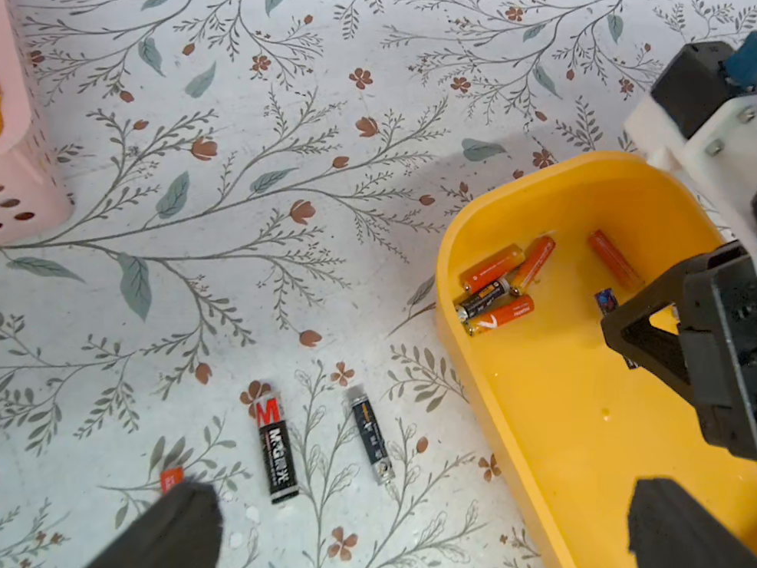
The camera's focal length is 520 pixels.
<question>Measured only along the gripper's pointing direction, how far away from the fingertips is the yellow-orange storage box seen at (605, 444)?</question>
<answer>14.0cm</answer>
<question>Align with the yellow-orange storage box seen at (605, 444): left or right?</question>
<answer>right</answer>
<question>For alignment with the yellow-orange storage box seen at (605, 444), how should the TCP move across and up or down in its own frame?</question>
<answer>right by 9.3cm, then down by 14.8cm</answer>
